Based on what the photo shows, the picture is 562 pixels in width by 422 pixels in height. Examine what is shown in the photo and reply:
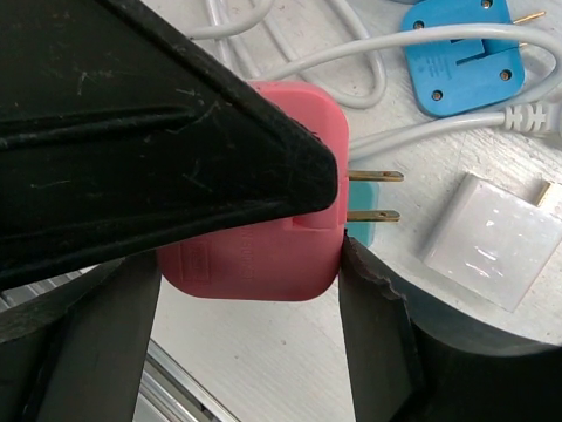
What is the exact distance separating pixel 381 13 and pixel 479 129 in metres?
0.09

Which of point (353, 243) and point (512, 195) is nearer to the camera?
point (353, 243)

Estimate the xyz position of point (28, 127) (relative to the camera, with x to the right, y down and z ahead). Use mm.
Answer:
(-44, -15, 79)

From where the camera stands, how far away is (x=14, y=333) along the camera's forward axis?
0.07 m

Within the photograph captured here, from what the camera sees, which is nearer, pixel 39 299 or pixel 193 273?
pixel 39 299

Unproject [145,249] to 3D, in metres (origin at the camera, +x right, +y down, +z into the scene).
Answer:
(-0.027, 0.007, 0.090)

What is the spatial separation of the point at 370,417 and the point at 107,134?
86 mm

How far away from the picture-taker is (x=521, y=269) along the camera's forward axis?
0.794ft

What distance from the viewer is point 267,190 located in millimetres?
97

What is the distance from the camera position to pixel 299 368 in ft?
1.03

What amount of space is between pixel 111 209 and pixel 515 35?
0.686 feet

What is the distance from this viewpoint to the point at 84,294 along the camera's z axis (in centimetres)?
9.3

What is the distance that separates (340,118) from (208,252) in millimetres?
54

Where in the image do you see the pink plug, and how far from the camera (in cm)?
[246,249], 13.6 cm

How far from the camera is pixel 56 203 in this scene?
83mm

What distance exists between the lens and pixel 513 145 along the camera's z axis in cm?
26.1

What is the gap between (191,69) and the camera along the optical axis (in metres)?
0.09

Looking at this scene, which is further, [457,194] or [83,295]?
[457,194]
